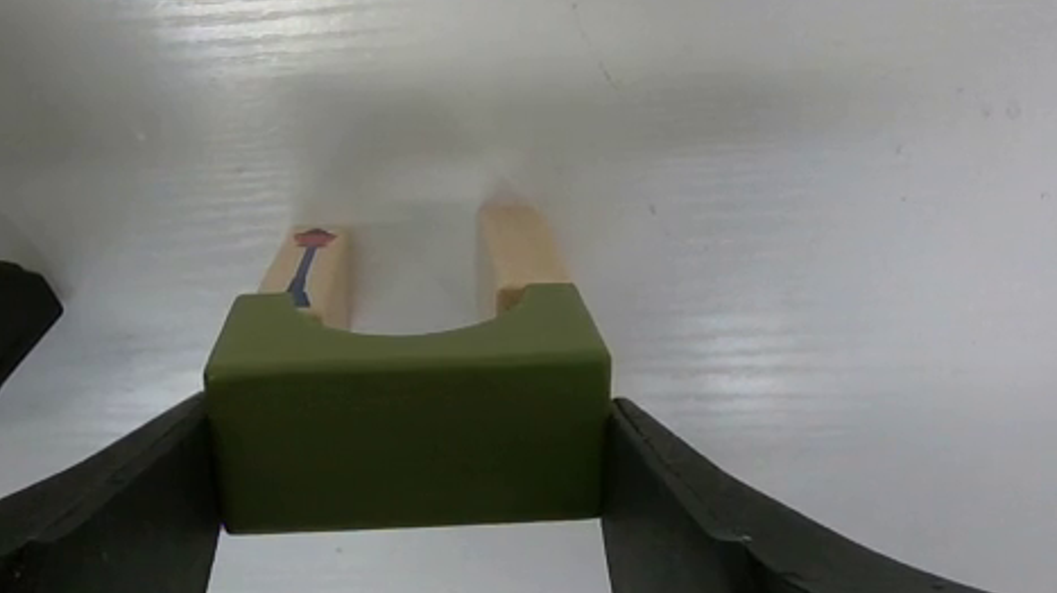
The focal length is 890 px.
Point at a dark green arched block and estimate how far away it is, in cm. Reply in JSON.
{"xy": [381, 390], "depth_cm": 13.3}
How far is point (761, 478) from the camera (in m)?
0.244
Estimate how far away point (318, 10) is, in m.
0.201
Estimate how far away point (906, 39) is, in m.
0.206
